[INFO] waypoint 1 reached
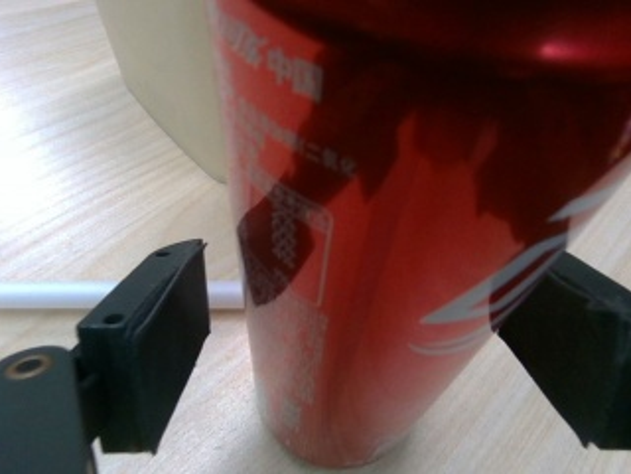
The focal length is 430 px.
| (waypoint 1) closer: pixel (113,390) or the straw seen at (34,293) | pixel (113,390) |
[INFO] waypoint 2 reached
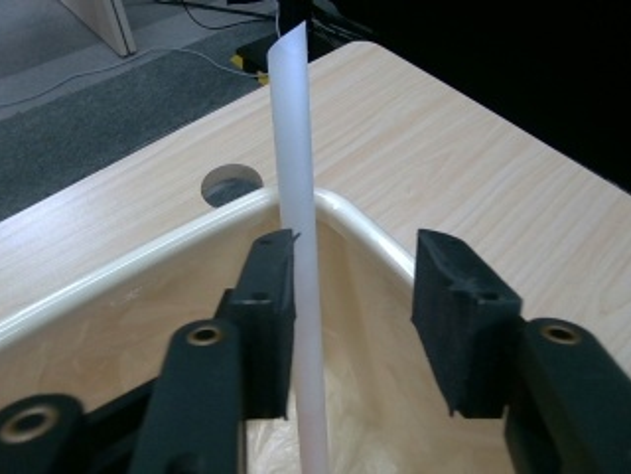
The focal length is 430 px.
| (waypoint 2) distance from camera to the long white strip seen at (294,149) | 0.11 m |
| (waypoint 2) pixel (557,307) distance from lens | 0.30 m |
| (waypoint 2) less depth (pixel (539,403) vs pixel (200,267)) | pixel (539,403) |
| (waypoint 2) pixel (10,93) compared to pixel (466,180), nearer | pixel (466,180) |
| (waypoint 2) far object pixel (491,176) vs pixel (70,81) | pixel (70,81) |
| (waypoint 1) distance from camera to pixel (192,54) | 0.17 m |
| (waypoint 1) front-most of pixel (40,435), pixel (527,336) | pixel (40,435) |
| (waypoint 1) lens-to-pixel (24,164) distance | 0.22 m |
